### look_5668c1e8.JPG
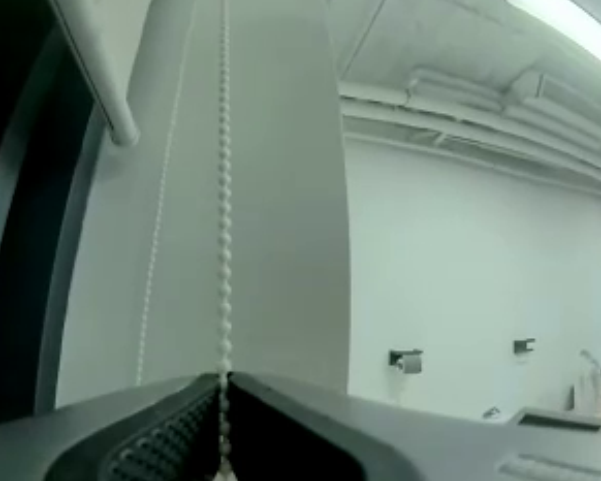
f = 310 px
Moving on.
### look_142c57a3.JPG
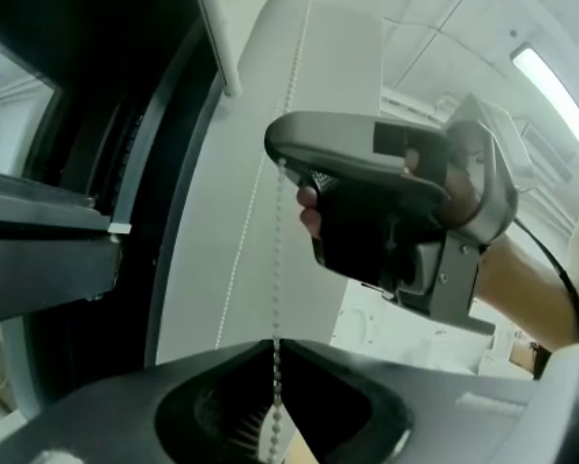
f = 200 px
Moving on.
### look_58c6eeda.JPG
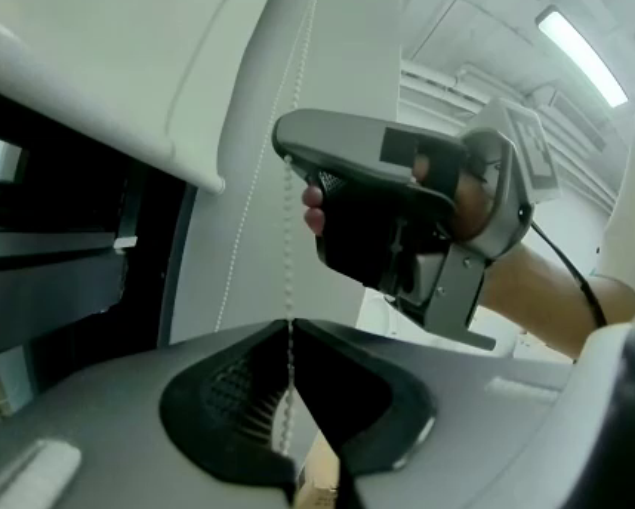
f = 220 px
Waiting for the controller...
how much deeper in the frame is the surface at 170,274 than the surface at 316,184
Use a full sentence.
How much farther the surface at 170,274 is than the surface at 316,184 from the camera: 0.1 m.
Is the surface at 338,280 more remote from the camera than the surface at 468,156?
Yes.
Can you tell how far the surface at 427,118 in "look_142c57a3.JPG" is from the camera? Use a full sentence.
From where the picture was taken, the surface at 427,118 in "look_142c57a3.JPG" is about 1.6 m away.
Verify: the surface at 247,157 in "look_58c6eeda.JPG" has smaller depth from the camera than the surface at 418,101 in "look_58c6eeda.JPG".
Yes.
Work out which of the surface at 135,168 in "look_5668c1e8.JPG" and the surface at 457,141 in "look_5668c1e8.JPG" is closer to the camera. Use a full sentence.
The nearer to the camera, of the surface at 135,168 in "look_5668c1e8.JPG" and the surface at 457,141 in "look_5668c1e8.JPG", is the surface at 135,168 in "look_5668c1e8.JPG".
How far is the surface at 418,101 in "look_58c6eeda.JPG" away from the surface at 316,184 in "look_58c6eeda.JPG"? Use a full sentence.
A string stretched from the surface at 418,101 in "look_58c6eeda.JPG" to the surface at 316,184 in "look_58c6eeda.JPG" would measure 2.3 m.
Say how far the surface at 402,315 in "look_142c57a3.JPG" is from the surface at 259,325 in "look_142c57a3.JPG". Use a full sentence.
The segment joining the surface at 402,315 in "look_142c57a3.JPG" and the surface at 259,325 in "look_142c57a3.JPG" has a length of 2.1 m.
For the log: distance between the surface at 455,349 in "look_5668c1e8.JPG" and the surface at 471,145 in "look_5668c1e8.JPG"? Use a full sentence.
The Euclidean distance from the surface at 455,349 in "look_5668c1e8.JPG" to the surface at 471,145 in "look_5668c1e8.JPG" measures 1.6 m.
